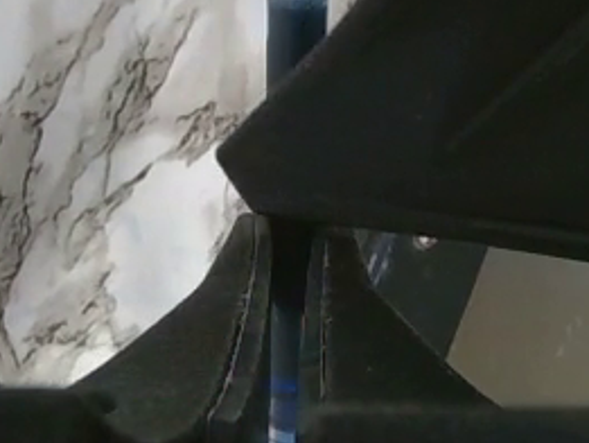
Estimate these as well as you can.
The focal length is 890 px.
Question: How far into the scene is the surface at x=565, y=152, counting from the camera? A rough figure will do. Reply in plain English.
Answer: The range from the camera to the surface at x=565, y=152 is 11 centimetres.

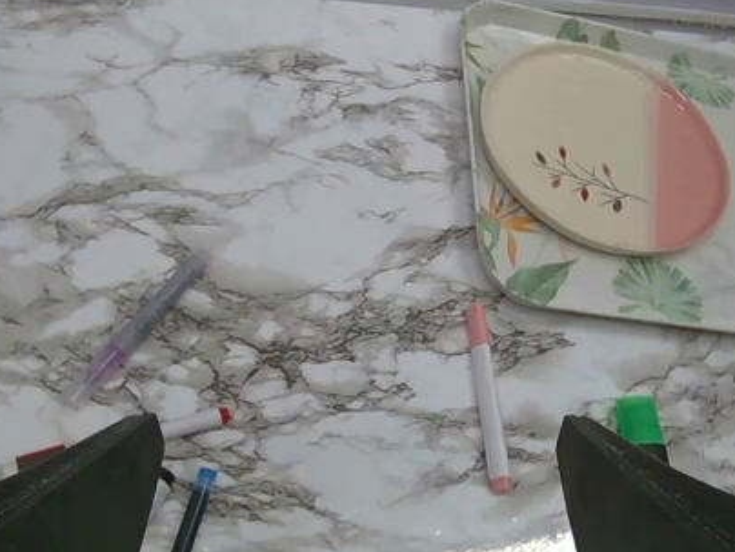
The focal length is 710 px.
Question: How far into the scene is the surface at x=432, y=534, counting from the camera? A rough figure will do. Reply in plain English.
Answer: The range from the camera to the surface at x=432, y=534 is 38 centimetres.

